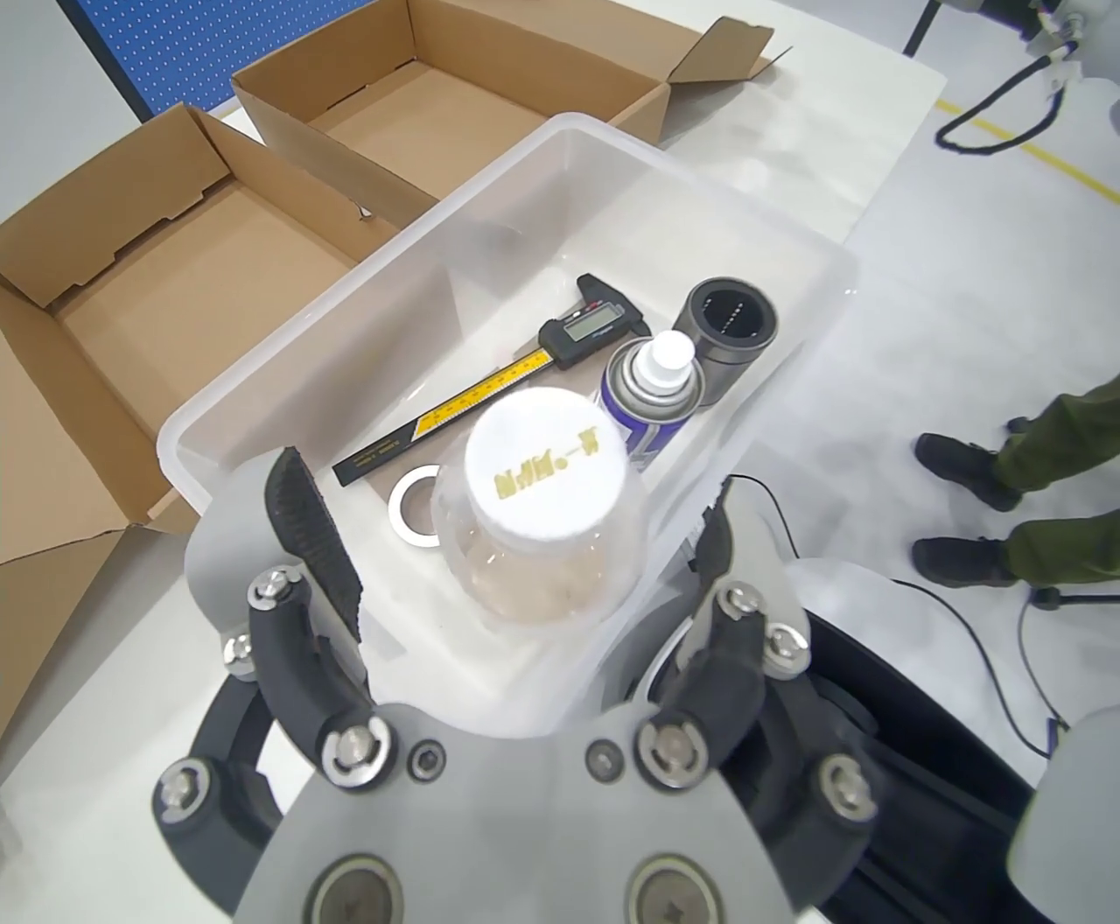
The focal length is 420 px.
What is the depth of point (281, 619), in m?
0.078
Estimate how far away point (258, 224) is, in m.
0.354
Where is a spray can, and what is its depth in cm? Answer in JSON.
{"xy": [651, 389], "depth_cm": 17.3}
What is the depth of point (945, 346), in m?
1.183
